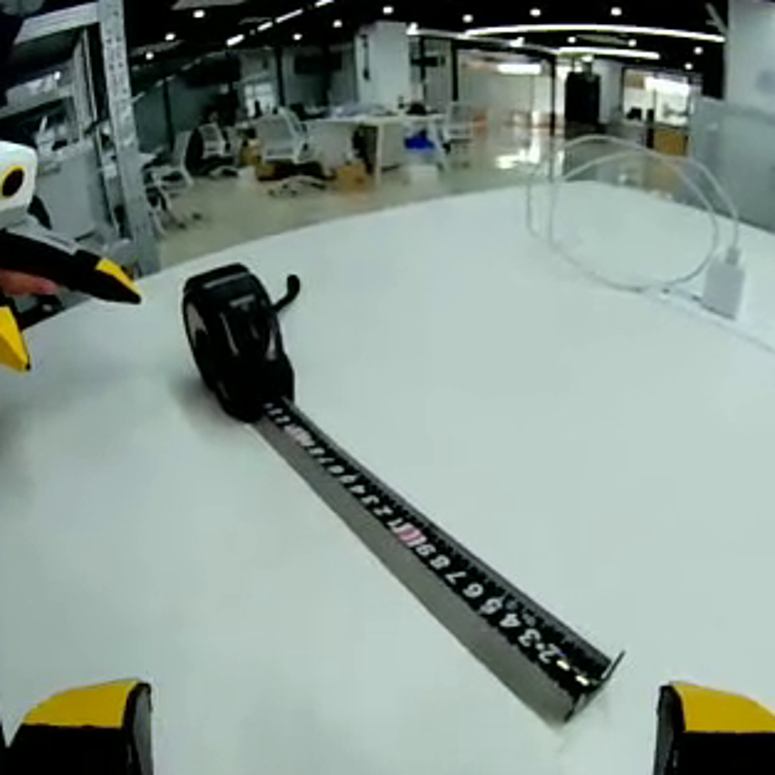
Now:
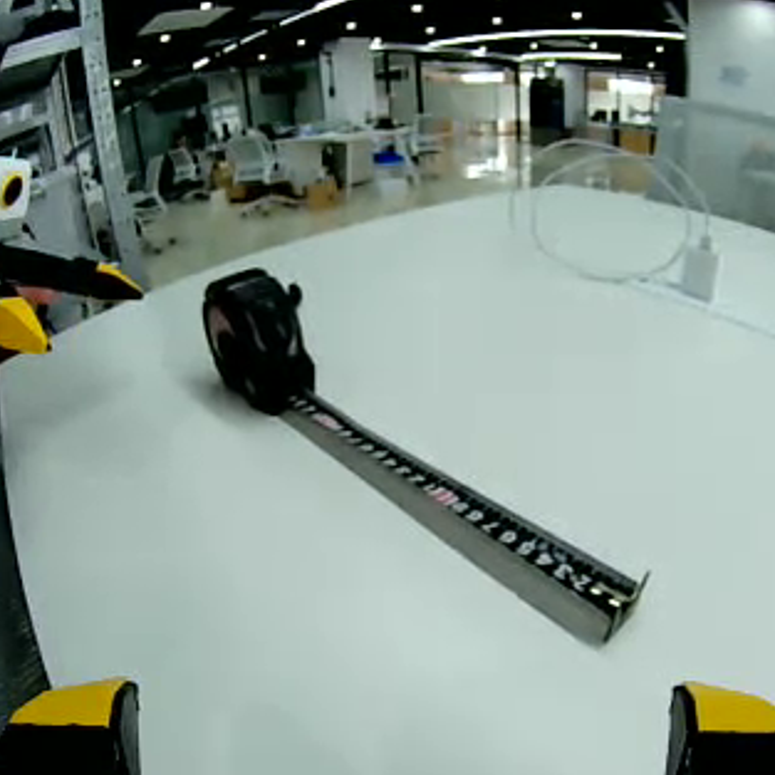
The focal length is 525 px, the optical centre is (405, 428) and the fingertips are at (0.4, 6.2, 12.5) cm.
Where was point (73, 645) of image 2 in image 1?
[26, 654]
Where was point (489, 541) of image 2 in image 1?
[451, 593]
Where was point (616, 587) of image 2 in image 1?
[585, 663]
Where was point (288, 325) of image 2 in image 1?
[265, 328]
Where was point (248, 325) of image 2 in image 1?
[222, 327]
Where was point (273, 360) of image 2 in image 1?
[248, 364]
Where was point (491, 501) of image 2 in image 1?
[461, 546]
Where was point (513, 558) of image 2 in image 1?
[475, 616]
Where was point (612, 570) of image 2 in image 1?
[585, 643]
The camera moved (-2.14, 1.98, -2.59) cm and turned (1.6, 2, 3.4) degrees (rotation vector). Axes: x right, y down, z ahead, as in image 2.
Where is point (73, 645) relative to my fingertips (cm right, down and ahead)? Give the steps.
Match in image 1: (26, 654)
Lens distortion: too large to triangulate
Depth by eye ≈ 19.1 cm
Right of the camera ≈ -15.3 cm
Down from the camera ≈ 9.9 cm
From the fingertips = (right, down, depth) - fingertips = (-15.3, 9.9, 19.1) - (0.4, 6.2, 12.5) = (-15.7, 3.7, 6.6) cm
Between the fingers? no
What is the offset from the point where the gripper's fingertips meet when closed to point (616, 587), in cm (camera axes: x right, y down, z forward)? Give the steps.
Match in image 1: (585, 663)
Lens distortion: too large to triangulate
Depth by eye ≈ 18.8 cm
Right of the camera ≈ 8.3 cm
Down from the camera ≈ 6.3 cm
From the fingertips = (right, down, depth) - fingertips = (8.3, 6.3, 18.8) - (0.4, 6.2, 12.5) = (7.9, 0.1, 6.3) cm
Between the fingers? no
